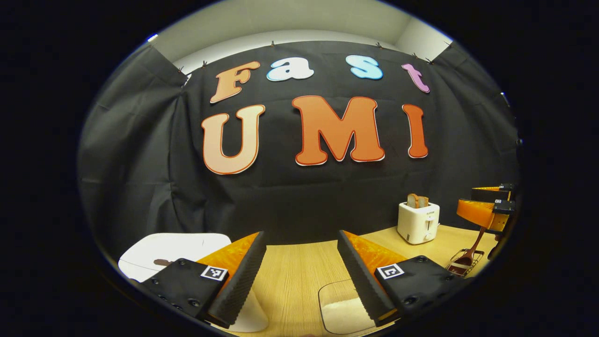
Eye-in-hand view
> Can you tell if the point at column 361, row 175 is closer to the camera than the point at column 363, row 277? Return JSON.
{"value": false}
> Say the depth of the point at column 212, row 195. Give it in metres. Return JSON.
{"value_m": 0.546}
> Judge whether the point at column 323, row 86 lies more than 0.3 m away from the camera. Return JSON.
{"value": true}
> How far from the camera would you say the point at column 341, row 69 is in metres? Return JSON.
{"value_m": 0.552}
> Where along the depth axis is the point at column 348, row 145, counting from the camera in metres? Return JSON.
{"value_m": 0.514}
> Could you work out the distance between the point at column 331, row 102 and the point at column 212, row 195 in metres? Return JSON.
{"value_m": 0.653}
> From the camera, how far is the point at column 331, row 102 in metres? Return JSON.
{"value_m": 0.534}
